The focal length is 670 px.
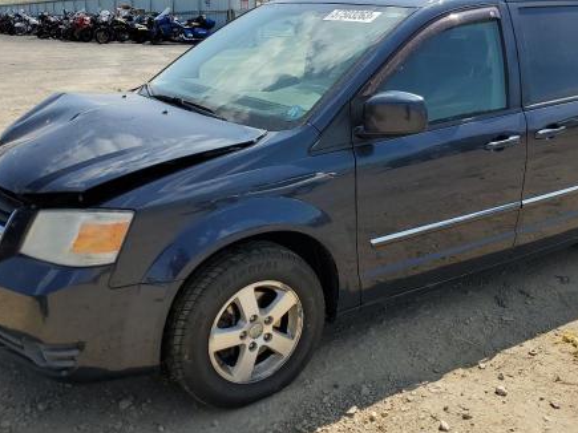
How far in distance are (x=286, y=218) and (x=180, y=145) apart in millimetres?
537

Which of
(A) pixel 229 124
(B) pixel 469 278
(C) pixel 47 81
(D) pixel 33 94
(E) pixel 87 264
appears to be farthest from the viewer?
(C) pixel 47 81

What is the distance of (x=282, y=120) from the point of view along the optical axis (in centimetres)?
304

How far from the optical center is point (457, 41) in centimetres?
337

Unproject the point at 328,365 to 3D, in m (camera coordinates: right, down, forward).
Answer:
(0.20, 0.73, 3.33)

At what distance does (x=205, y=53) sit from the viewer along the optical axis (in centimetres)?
397

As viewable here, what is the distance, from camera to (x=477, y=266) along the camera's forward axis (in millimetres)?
3663

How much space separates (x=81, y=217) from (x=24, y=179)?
373 millimetres

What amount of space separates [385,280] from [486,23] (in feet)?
4.85

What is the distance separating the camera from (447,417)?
296 cm

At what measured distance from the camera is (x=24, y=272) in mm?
2583

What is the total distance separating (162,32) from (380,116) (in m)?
25.3

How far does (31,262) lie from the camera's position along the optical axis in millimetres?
2588

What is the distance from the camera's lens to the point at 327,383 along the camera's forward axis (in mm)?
3197

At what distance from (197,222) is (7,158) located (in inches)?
37.7

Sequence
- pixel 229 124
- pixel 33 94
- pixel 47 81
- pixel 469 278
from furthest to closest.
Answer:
pixel 47 81 > pixel 33 94 > pixel 469 278 > pixel 229 124

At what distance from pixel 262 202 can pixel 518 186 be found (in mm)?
1606

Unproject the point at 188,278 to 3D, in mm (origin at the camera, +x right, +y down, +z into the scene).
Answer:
(-399, 244, 2714)

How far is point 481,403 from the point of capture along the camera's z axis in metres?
3.06

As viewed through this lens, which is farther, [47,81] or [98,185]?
[47,81]

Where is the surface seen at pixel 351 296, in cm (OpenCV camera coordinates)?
(30, 38, 319)

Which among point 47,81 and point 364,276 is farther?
point 47,81
